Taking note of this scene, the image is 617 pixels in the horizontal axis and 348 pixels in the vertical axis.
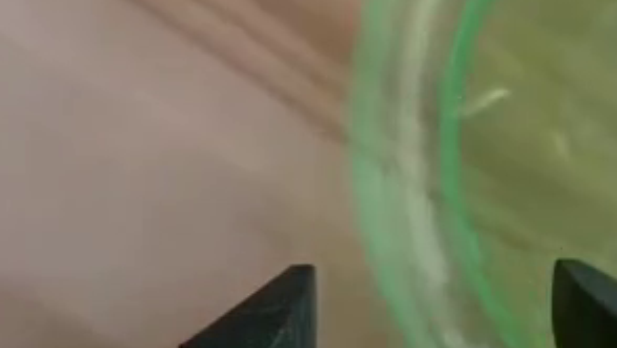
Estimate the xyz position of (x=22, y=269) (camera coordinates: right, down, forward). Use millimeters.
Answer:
(-49, 17, 123)

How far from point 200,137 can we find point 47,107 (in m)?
0.03

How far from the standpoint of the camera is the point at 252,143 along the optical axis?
0.12 meters

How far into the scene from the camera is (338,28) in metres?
0.13

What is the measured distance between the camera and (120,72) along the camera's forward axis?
12.5cm

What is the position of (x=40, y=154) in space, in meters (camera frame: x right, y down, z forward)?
(-0.046, -0.003, 0.124)

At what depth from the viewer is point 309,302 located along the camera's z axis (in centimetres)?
9.3

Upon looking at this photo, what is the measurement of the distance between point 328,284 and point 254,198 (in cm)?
2.0

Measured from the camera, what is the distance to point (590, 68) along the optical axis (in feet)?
0.41

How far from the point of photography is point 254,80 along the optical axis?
0.410 ft

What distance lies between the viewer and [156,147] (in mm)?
124

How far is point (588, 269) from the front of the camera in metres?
0.10

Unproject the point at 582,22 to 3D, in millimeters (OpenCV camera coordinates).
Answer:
(52, -29, 126)

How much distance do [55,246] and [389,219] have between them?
59mm

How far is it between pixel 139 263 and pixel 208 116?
0.03 metres

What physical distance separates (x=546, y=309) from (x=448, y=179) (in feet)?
0.10

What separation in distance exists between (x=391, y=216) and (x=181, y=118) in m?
0.04

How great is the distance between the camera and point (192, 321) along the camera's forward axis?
0.12 metres
